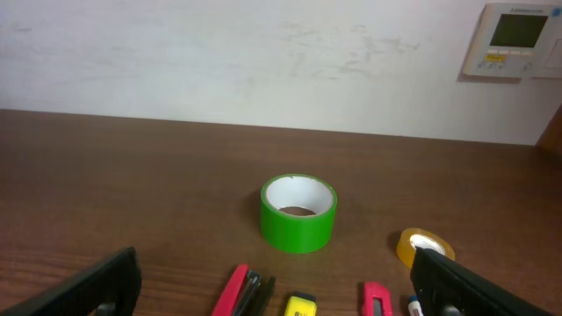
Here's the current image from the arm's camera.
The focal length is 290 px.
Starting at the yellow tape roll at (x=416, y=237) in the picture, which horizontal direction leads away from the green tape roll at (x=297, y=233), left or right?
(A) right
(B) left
A
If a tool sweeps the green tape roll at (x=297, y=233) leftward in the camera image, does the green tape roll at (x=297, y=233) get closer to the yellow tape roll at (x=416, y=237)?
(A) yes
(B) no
B
